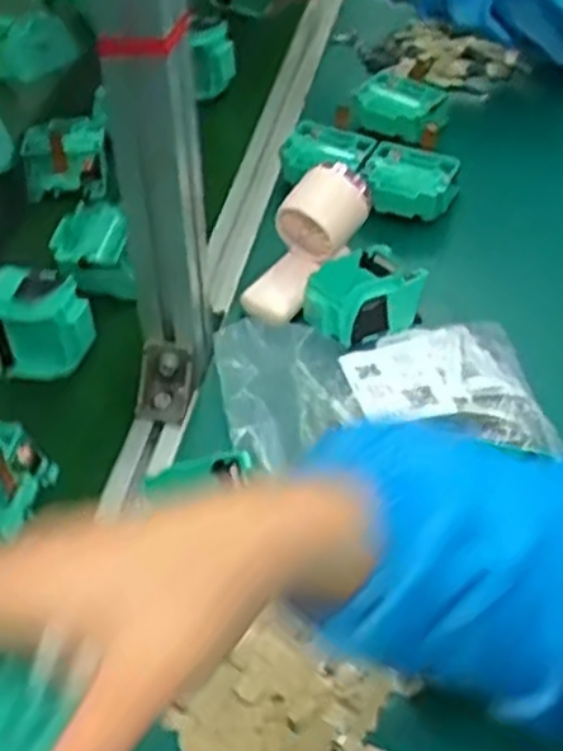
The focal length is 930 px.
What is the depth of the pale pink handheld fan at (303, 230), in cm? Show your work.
Edges: (349, 169), (251, 317)
Physical size ~ 13.3 cm
Size in pixels = sqrt((349 - 251)**2 + (317 - 169)**2) = 178 px
Depth = focal length * physical size / size in pixels = 930 * 13.3 / 178 = 69.5 cm
